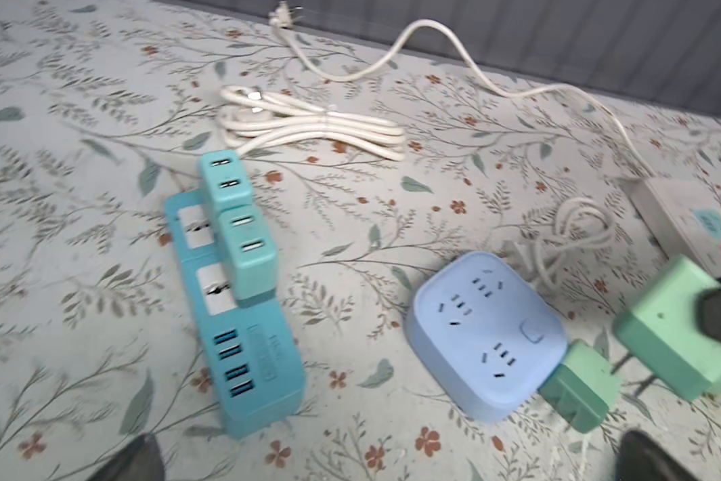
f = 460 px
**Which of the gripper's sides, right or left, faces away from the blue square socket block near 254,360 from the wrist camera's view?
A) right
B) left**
A) right

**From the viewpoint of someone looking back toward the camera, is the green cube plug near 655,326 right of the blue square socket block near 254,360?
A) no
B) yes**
A) no

